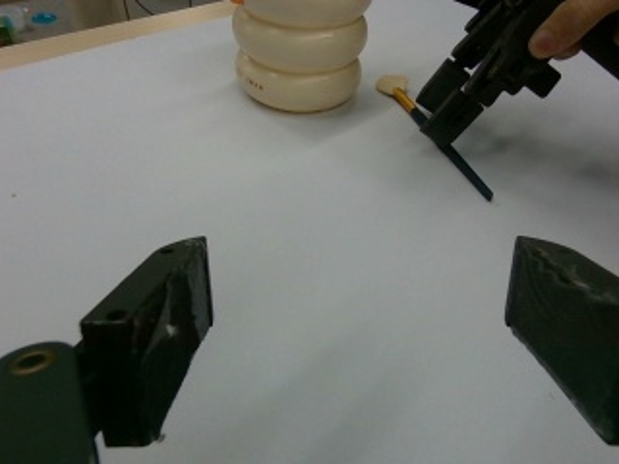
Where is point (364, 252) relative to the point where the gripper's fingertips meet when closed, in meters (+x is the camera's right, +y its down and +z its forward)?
(0.017, 0.004, 0.127)

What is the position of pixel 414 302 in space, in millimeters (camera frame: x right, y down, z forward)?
(55, 37, 218)

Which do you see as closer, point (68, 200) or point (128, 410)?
point (128, 410)

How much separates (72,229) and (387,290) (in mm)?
176

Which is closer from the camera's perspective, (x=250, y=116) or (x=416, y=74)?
(x=250, y=116)

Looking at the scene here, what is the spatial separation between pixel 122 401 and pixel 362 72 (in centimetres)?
37.9

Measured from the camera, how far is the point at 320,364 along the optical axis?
19.1 cm

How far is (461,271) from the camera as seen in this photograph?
0.770ft

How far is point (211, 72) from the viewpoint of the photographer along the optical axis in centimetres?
37.5

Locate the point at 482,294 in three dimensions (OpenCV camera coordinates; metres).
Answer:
(0.094, 0.034, 0.224)

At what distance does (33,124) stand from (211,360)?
0.230 m

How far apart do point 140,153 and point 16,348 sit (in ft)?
0.478

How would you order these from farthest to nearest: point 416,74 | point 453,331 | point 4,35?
point 4,35 > point 416,74 > point 453,331

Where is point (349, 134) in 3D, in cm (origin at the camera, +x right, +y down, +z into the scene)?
(3.1, -7.5, 32.2)

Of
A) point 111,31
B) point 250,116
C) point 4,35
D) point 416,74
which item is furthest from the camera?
point 4,35

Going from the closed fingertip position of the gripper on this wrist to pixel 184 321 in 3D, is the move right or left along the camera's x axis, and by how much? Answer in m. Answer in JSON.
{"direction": "left", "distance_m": 0.039}

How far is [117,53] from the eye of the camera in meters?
0.387

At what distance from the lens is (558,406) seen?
18.3 centimetres

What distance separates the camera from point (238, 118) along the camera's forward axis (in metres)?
0.326

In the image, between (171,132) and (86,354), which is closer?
(86,354)

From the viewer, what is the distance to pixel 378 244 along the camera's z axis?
244mm

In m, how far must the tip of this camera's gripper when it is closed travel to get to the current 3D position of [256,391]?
0.097

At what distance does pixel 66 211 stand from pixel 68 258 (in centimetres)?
3.7

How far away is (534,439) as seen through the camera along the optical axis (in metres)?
0.172

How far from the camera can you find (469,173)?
290 millimetres

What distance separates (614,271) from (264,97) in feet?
0.867

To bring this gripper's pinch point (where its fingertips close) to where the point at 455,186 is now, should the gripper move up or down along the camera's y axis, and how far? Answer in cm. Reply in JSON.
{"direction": "up", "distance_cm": 3.9}
